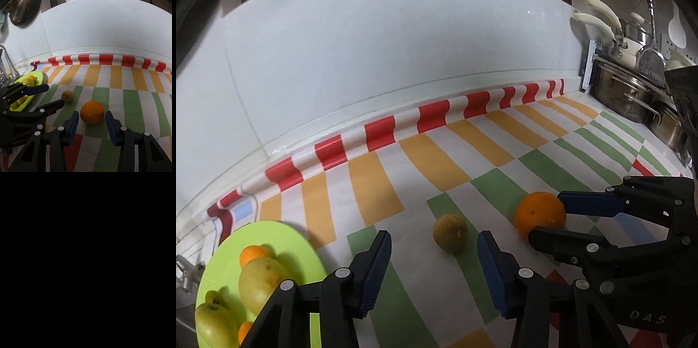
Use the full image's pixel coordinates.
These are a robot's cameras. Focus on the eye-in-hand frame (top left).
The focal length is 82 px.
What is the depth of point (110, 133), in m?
0.09
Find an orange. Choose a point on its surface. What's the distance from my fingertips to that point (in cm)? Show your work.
Where the fingertips would meet: at (92, 113), depth ≈ 12.9 cm
Orange: at (92, 112), depth ≈ 11.7 cm
Forward = object depth - fingertip depth = 11.7 - 12.9 = -1.2 cm
Right of the fingertips ≈ 0.0 cm
Down from the fingertips ≈ -0.5 cm
Distance = sqrt(forward^2 + right^2 + down^2) = sqrt((-1.2)^2 + 0.0^2 + (-0.5)^2) = 1.3 cm
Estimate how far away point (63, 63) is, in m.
0.29
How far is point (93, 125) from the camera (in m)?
0.13
